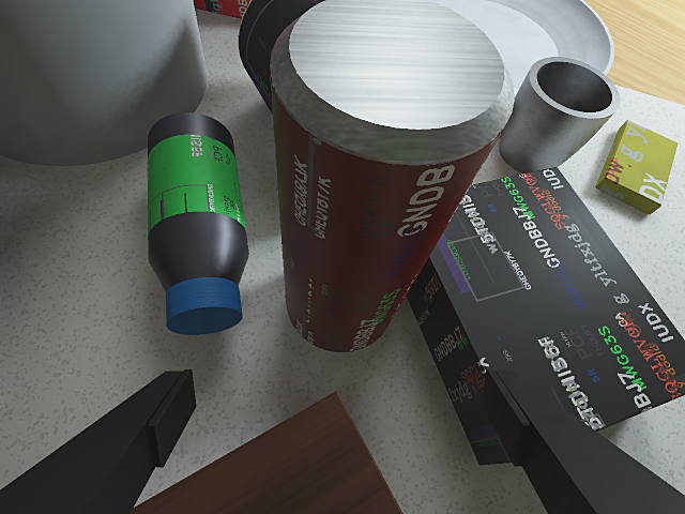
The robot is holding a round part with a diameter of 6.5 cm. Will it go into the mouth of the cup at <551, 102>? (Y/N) N.
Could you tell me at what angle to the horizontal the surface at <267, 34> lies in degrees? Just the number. 52
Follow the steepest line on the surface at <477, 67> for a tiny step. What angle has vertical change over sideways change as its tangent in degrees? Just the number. 0
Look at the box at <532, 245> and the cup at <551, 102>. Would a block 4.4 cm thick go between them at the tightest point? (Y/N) N.
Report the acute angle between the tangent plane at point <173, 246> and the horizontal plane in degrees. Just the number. 31
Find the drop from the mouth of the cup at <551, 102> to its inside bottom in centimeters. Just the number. 4.6
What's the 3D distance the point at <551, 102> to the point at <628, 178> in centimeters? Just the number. 8.4
